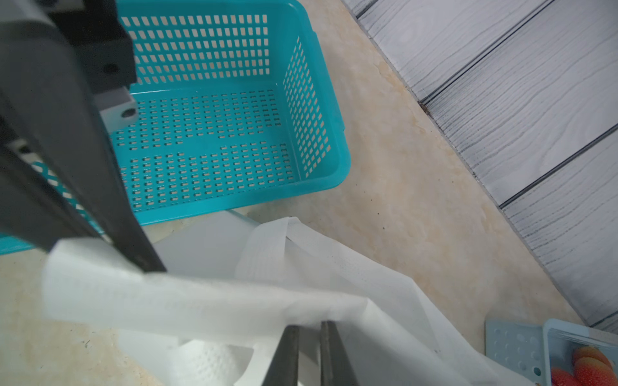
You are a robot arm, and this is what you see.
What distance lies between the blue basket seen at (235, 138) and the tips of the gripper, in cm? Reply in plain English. Right now, the blue basket seen at (235, 138) is 30.2cm from the gripper tips.
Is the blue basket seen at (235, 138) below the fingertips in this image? No.
